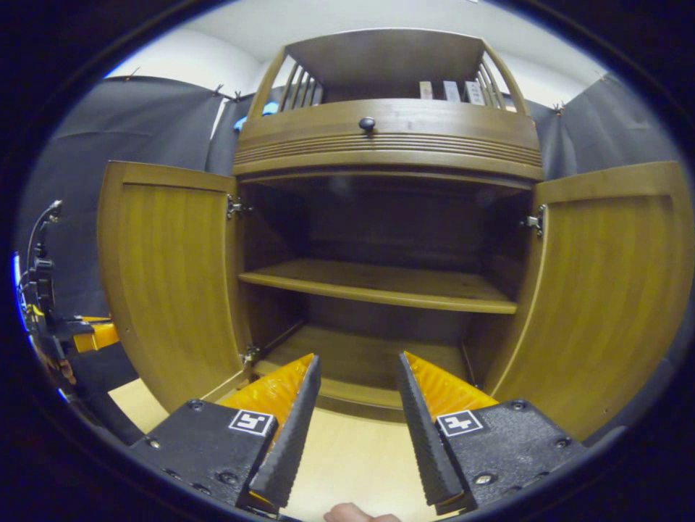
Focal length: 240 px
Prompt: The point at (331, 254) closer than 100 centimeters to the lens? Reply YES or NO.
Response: YES

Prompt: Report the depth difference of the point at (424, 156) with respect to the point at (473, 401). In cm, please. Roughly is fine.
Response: The point at (424, 156) sits 22 centimeters further back.

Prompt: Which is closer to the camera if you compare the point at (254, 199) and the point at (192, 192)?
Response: The point at (192, 192) is closest.

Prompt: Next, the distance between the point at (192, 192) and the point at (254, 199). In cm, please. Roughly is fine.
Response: Close to 17 centimeters.

